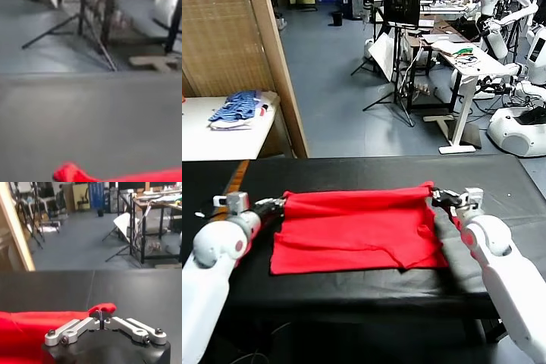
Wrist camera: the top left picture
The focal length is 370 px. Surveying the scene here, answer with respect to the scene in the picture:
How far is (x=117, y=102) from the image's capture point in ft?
1.534

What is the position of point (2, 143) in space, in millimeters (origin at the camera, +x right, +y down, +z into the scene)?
(-91, 54, 370)

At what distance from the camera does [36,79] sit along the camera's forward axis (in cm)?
48.7

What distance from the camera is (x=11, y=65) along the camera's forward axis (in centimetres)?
218.2

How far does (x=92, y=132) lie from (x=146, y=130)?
6.4cm

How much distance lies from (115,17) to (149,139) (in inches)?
103.17

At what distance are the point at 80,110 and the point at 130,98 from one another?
0.077 meters

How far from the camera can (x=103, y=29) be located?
2346 millimetres

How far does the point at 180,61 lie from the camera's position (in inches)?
97.00

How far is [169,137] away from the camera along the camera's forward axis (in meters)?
0.422

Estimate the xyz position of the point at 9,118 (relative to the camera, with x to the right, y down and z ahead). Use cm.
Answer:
(-9.2, 3.1, 40.7)

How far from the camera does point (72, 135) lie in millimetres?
399

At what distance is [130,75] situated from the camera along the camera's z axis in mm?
533

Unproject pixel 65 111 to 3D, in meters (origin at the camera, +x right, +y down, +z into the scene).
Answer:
(-0.031, 0.025, 0.434)

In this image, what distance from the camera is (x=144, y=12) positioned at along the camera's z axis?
3.270 meters
